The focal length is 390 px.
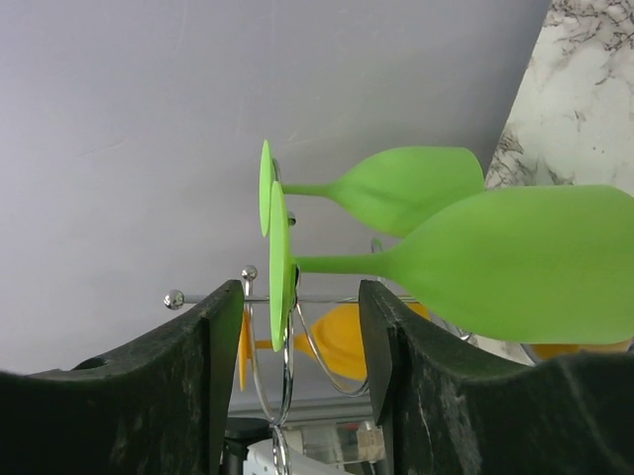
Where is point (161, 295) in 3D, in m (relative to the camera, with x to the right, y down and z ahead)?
(-0.209, 0.075, 0.517)

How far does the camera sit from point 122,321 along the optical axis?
0.535m

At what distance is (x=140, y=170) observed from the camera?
0.414m

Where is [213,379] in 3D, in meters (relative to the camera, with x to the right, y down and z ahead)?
(-0.027, 0.036, 0.100)

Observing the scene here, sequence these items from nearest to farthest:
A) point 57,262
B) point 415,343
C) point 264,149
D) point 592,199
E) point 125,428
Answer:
1. point 125,428
2. point 415,343
3. point 592,199
4. point 264,149
5. point 57,262

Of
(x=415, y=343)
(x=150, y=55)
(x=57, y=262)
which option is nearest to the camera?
(x=415, y=343)

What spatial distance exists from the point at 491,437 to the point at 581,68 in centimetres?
34.9

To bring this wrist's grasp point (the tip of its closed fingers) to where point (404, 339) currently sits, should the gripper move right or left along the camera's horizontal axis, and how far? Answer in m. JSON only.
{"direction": "right", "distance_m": 0.026}

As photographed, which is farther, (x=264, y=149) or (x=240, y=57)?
(x=240, y=57)

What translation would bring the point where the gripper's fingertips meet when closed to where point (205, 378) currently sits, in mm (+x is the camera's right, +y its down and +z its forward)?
(-20, 15, -56)

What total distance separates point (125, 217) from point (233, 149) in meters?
0.150

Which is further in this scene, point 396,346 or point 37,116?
point 37,116

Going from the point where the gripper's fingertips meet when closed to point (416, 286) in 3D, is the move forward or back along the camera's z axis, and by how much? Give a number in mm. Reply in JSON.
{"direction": "forward", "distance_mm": 28}

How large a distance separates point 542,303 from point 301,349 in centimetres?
22.8

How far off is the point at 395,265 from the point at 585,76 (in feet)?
0.808

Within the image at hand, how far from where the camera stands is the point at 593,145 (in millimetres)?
289

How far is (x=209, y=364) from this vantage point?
0.314ft

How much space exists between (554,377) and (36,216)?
0.516 m

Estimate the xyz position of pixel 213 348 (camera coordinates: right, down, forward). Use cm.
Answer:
(-2.7, 2.8, 10.0)

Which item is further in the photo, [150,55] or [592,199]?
[150,55]

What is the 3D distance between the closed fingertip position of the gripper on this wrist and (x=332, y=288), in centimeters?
41.5

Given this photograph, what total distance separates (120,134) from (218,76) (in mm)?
116

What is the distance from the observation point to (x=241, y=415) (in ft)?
2.232

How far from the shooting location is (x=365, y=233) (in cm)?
50.3

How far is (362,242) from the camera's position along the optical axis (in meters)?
0.513

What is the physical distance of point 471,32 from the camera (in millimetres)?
374

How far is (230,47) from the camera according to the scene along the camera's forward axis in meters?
0.358
